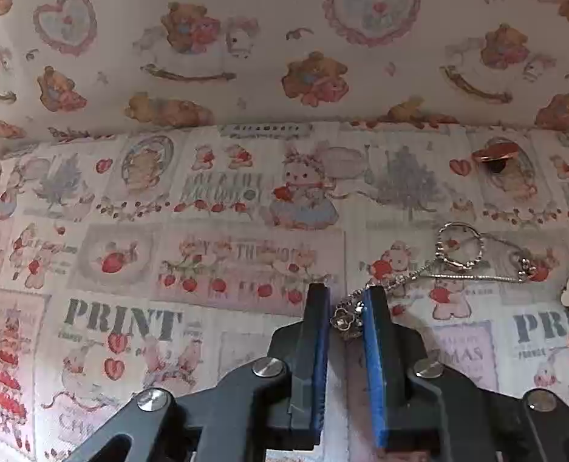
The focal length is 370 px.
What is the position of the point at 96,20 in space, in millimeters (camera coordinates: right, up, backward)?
(-83, 84, -124)

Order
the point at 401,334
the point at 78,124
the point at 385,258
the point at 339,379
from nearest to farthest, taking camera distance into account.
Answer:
the point at 401,334 < the point at 339,379 < the point at 385,258 < the point at 78,124

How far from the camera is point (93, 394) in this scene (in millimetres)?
117

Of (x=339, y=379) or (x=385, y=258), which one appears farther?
(x=385, y=258)

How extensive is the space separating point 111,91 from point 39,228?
0.076 meters

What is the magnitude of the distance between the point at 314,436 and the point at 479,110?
0.530 ft

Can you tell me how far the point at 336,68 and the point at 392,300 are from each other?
9.7cm

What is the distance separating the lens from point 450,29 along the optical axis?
122 millimetres

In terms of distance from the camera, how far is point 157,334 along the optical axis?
0.416ft

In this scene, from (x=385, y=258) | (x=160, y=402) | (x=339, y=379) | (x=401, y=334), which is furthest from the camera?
(x=385, y=258)

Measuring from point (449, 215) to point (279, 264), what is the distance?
0.072 meters

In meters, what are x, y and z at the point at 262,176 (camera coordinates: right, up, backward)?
(-0.010, 0.023, -0.159)

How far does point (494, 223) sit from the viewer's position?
13.8 cm

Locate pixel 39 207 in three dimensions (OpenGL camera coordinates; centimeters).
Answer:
(-13.1, 0.9, -16.7)

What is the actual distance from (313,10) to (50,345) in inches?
6.65

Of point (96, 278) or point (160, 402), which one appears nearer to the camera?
point (160, 402)

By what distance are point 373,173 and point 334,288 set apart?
0.180ft

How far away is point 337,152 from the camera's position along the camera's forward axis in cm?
16.3

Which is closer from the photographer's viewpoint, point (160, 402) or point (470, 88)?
point (160, 402)

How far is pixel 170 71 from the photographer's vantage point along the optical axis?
5.86 inches

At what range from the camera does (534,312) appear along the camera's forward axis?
0.117 m

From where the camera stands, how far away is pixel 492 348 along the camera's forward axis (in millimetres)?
114

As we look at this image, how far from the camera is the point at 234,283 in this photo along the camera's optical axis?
13.5cm
